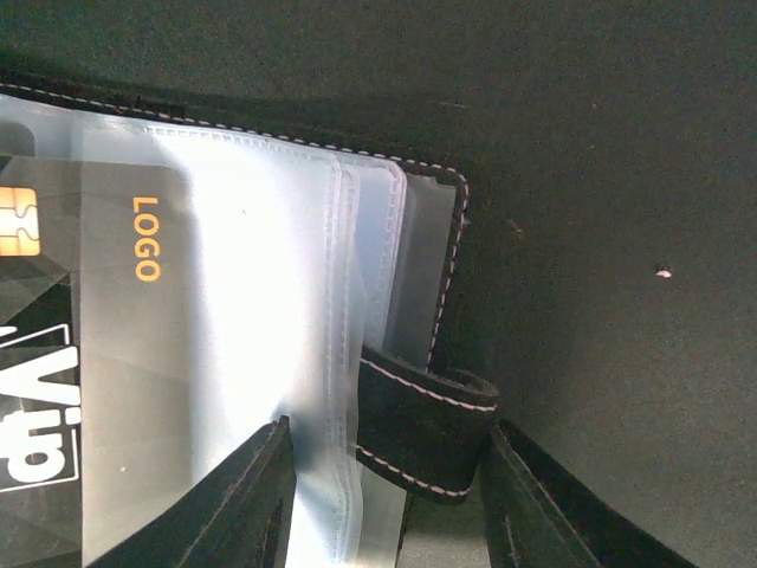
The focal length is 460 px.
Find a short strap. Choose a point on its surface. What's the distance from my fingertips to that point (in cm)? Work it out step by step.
Where the fingertips would meet: at (387, 446), depth: about 9.6 cm
Short strap: at (427, 423), depth: about 7.9 cm
Forward = object depth - fingertip depth = 7.9 - 9.6 = -1.7 cm
Right of the fingertips: about 0.6 cm
Down from the fingertips: about -1.0 cm
Total distance = sqrt(forward^2 + right^2 + down^2) = sqrt((-1.7)^2 + 0.6^2 + (-1.0)^2) = 2.1 cm
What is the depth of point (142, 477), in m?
0.097
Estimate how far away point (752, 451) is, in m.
0.094
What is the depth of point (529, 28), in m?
0.084
